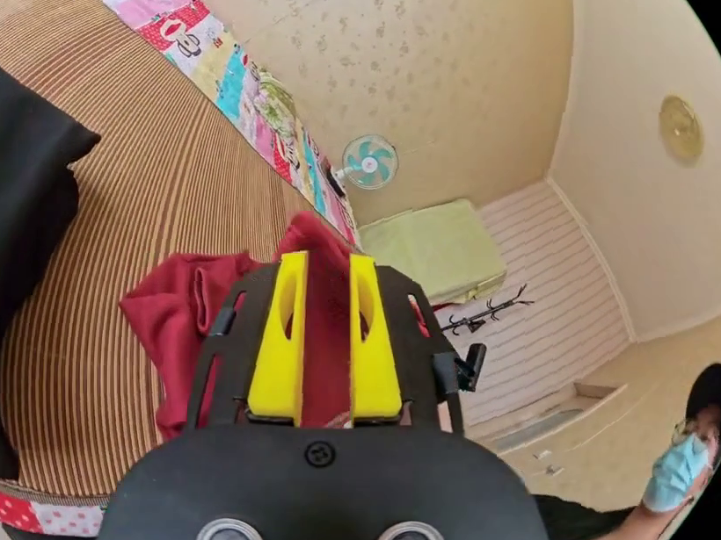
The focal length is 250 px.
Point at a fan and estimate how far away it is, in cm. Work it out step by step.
Position in the image: (367, 161)
Endpoints: (344, 151), (394, 175)
Apparent size = √((394 − 344)² + (175 − 151)²) = 55 px
Actual size ≈ 45.1 cm
Depth = focal length × actual size / apparent size = 250 × 45.1 / 55 = 205.0 cm
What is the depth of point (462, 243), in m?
2.71
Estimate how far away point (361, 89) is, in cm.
163.0
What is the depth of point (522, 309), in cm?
248.3
